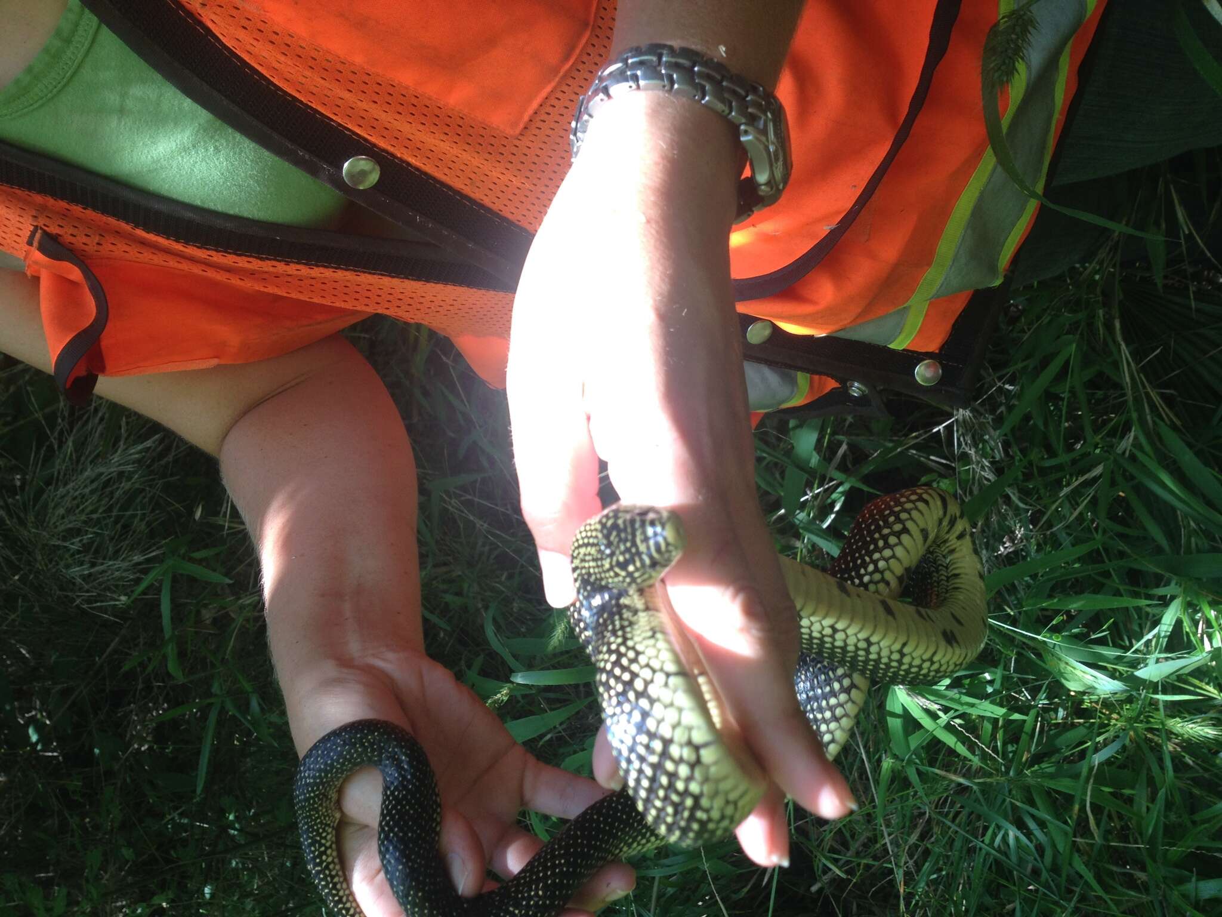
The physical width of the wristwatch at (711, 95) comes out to six centimetres.
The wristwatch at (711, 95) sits forty-four centimetres from the camera.
